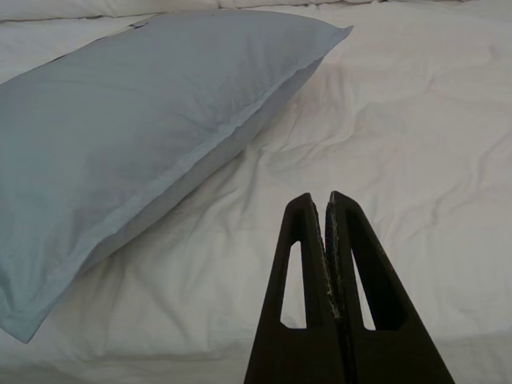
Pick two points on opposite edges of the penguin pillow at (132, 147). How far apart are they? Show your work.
Actual size ≈ 20.1 cm
Edge pixels: (55, 60), (180, 201)
Size in pixels = √((180 − 55)² + (201 − 60)²) = 188 px
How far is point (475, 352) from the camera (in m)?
0.406
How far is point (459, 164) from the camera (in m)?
0.553
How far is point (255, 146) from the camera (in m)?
0.591
